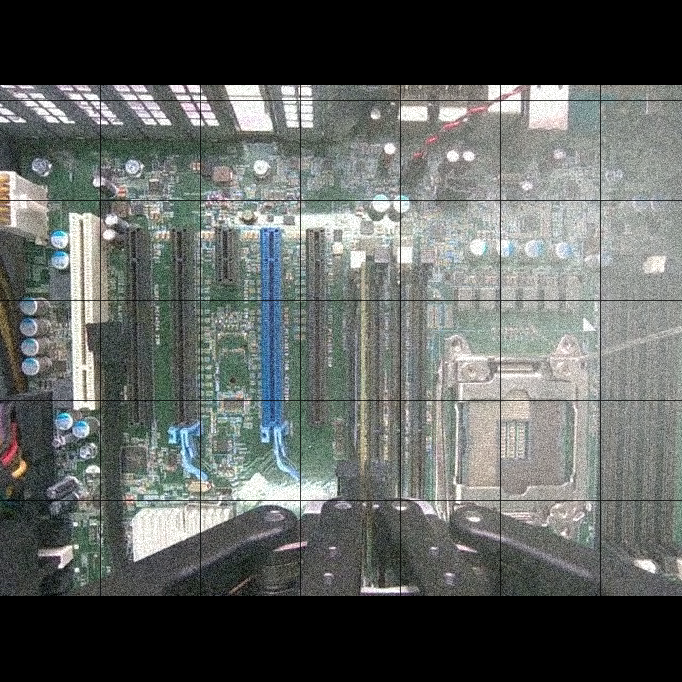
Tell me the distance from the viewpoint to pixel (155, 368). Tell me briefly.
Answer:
Maybe 19.8 cm.
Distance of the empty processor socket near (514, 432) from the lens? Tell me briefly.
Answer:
Looks like 20.4 cm.
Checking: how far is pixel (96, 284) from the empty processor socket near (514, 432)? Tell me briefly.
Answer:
Around 20.6 cm, point to point.
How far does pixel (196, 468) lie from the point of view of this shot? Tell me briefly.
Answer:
Pixel (196, 468) sits about 18.6 cm away.
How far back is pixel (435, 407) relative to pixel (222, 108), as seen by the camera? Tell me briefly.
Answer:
3.4 cm farther.
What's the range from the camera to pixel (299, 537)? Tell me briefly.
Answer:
About 10.0 cm from the camera.
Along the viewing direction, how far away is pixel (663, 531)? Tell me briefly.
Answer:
That's 20.8 cm.
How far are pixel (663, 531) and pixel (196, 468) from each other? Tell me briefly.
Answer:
That's roughly 23.0 cm.
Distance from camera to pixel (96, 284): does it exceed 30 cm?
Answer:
No
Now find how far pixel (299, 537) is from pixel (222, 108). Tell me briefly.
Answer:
Somewhere around 16.3 cm.
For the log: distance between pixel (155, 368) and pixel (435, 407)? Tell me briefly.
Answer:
13.5 cm
